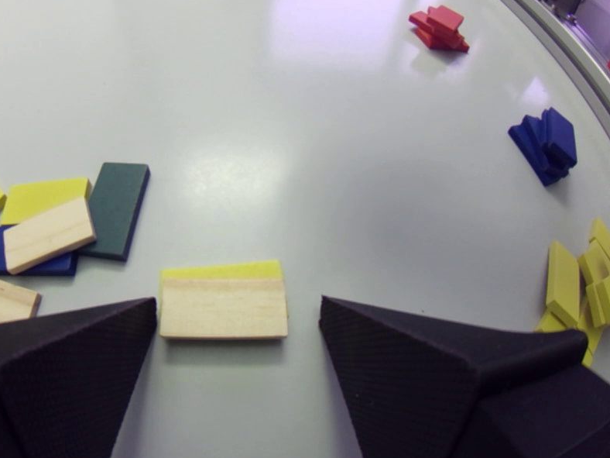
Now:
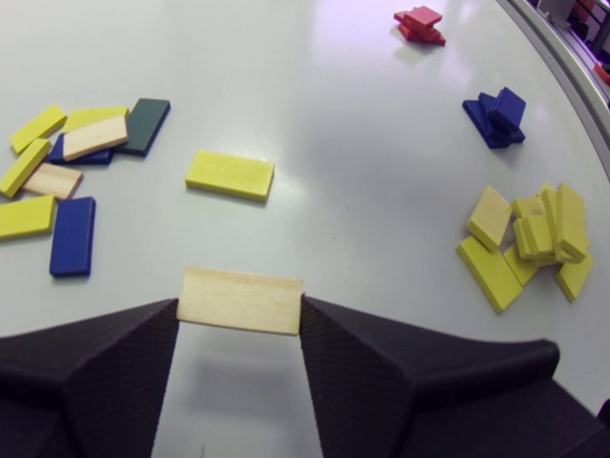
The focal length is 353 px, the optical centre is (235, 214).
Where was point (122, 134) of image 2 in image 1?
[87, 230]
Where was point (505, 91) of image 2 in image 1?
[552, 113]
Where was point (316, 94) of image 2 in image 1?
[348, 136]
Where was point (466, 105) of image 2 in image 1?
[513, 132]
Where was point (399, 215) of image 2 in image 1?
[476, 305]
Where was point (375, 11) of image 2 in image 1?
[382, 12]
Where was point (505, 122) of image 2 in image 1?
[563, 155]
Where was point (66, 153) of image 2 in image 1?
[11, 262]
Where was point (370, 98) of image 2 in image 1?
[413, 135]
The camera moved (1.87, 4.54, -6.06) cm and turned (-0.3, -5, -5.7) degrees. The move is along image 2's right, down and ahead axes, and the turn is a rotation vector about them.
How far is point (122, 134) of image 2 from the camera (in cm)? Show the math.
Same point in image 1: (87, 230)
Lens distortion: too large to triangulate
Depth by eye ≈ 18.8 cm
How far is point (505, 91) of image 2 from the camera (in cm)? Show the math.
Same point in image 1: (552, 113)
Lens distortion: too large to triangulate
Depth by eye ≈ 18.4 cm
